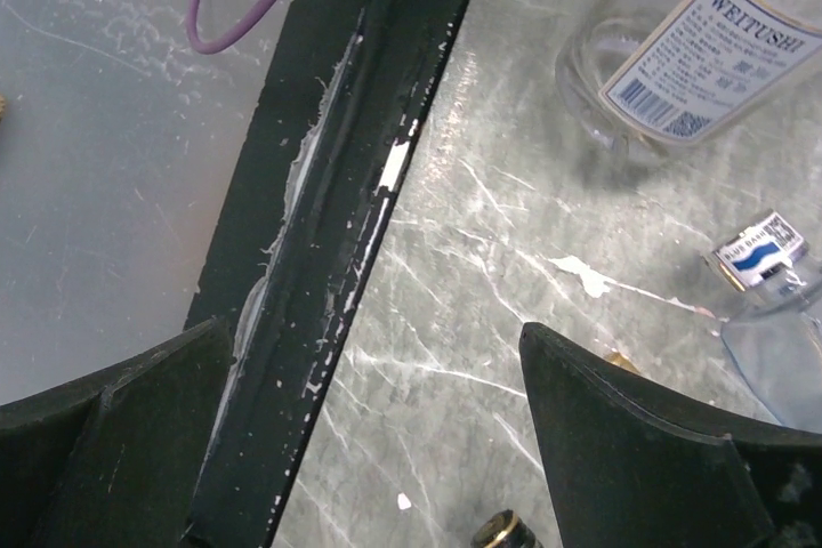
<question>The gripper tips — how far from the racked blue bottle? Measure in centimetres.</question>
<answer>17.5 cm</answer>
